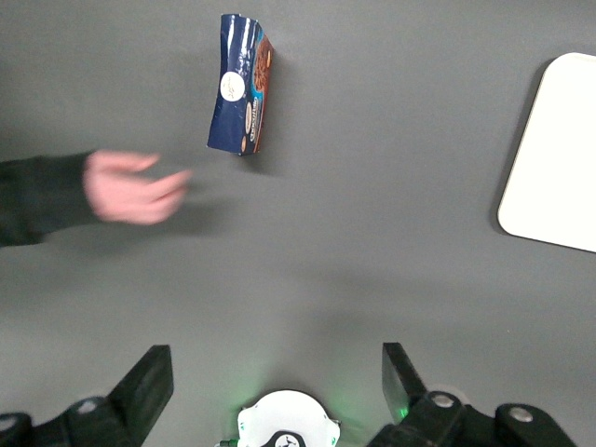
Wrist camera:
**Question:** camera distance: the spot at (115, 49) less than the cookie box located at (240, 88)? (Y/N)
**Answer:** N

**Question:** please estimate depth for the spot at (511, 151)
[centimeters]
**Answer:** 52.0

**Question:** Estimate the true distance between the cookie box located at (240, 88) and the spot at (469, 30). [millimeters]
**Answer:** 312

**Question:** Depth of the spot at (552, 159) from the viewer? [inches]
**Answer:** 20.4

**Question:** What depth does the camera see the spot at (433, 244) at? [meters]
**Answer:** 0.570

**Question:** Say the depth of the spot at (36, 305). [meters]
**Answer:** 0.614

